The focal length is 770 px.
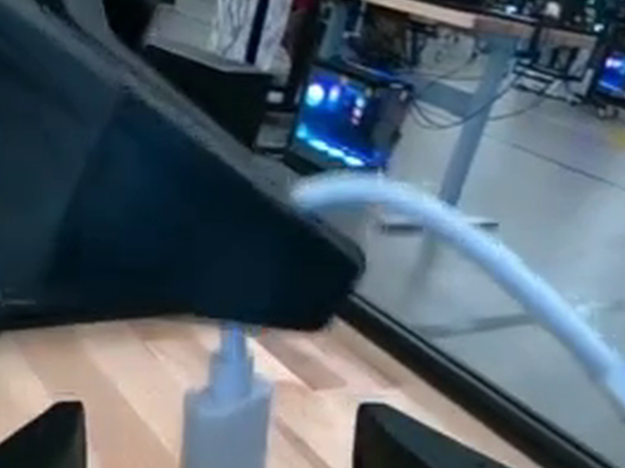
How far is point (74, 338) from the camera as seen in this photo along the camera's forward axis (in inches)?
19.54

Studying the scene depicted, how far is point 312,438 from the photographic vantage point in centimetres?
46.7

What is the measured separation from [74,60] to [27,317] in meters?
0.43

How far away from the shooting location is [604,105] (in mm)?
5757

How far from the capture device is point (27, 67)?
0.09 m

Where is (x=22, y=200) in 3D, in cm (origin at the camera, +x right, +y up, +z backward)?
(-3.7, 0.4, -9.4)

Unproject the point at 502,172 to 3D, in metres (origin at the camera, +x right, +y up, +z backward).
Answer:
(0.949, 0.308, -4.324)

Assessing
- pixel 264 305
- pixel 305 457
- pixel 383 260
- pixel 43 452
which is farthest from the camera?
pixel 383 260

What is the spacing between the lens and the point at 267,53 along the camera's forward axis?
178.54 inches

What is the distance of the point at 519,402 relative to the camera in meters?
0.54

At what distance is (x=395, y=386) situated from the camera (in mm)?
558

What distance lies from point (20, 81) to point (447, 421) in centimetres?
47.8

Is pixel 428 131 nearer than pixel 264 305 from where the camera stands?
No

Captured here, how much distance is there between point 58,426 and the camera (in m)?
0.09

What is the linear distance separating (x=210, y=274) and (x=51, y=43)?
0.04m

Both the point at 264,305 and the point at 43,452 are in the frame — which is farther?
the point at 264,305

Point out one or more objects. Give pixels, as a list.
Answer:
- USB plug [219,464]
- white cable [514,272]

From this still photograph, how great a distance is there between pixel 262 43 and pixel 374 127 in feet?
3.91
